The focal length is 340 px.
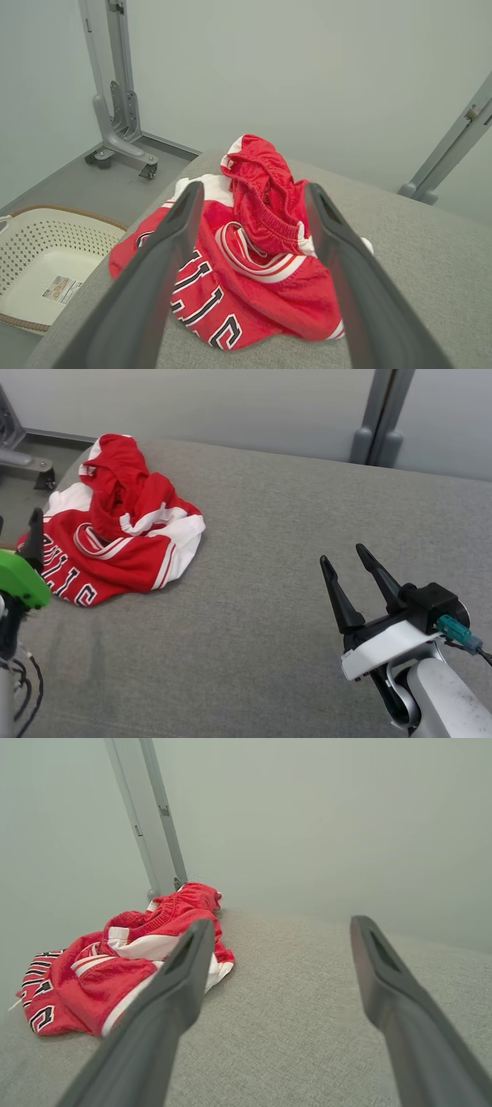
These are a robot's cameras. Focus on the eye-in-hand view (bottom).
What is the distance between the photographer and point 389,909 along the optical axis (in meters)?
0.74

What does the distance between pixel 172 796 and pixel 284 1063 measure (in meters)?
0.99

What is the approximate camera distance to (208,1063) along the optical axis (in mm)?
303

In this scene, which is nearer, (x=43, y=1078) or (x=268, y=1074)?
(x=268, y=1074)

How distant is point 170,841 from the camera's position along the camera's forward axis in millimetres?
1187

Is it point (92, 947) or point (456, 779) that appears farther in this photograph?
point (456, 779)

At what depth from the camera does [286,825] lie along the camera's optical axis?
832 mm

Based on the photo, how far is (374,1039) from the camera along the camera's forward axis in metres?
0.29

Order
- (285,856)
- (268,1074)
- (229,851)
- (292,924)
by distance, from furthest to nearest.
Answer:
(229,851)
(285,856)
(292,924)
(268,1074)

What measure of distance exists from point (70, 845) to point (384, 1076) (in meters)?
1.00

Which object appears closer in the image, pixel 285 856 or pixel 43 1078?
pixel 43 1078

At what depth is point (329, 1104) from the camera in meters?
0.25

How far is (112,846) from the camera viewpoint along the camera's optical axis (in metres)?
1.07

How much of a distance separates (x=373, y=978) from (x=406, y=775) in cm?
63.9

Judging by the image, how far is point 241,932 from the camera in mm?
518

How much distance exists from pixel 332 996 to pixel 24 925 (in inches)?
36.15

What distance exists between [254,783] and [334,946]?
56.1 cm

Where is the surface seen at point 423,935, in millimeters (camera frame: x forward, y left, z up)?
(710, -382, -29)

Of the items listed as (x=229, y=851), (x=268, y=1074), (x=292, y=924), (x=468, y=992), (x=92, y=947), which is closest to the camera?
(x=268, y=1074)

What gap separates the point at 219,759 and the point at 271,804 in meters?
0.20

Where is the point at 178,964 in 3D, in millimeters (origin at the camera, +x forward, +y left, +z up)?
(94, 18, -11)

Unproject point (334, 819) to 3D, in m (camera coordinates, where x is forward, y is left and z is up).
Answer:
(0.731, -0.197, 0.229)

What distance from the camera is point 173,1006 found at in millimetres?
84
